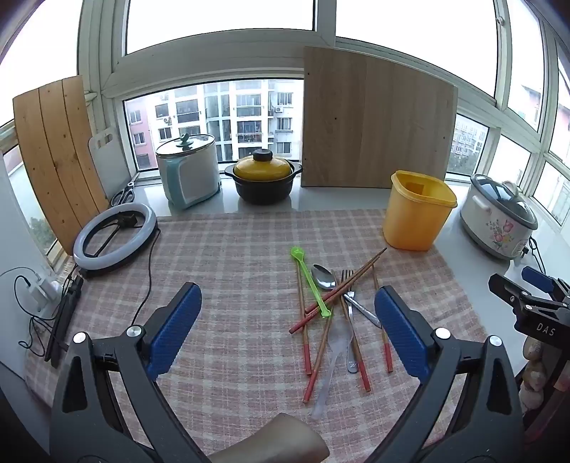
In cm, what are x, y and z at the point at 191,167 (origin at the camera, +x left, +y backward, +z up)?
(22.6, -48.3, 14.1)

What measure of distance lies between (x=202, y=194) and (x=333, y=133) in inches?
15.47

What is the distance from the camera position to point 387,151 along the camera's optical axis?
597 mm

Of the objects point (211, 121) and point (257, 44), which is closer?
point (257, 44)

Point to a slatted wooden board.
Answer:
(53, 156)

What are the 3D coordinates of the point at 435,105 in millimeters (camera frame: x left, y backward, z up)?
(-491, -513, 394)

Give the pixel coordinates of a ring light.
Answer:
(114, 238)

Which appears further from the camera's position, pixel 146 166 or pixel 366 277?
pixel 146 166

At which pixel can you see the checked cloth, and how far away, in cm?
(232, 277), 37.2 cm

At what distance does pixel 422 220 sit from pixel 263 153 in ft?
1.282

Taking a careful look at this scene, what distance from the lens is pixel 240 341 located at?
0.925ft

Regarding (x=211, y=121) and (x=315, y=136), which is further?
(x=211, y=121)

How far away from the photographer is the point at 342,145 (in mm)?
582

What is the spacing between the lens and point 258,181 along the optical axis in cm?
51.0

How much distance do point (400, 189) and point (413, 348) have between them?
1.190ft

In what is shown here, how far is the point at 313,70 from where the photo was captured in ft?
1.529

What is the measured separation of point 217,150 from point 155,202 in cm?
27.1

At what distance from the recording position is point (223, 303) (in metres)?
0.330

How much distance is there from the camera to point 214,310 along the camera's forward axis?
318mm

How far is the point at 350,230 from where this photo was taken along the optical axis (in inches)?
19.08
